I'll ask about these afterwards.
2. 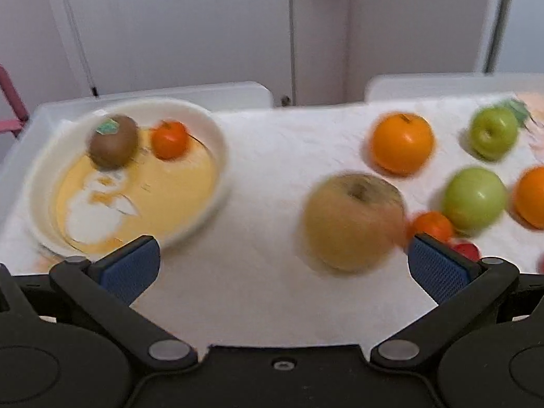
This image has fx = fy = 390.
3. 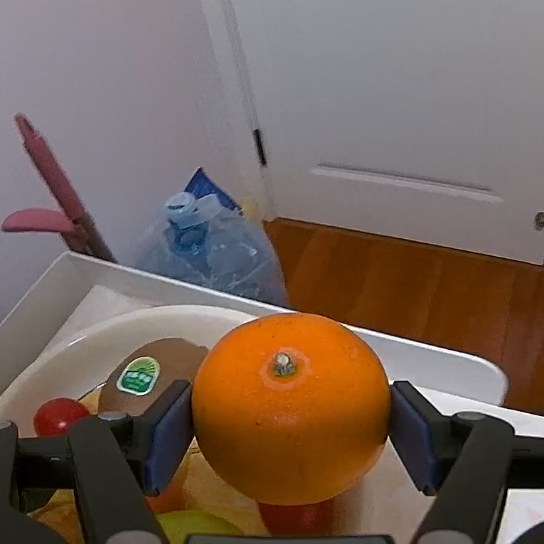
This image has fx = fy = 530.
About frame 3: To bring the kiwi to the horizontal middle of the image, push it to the right.
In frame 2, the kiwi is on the left.
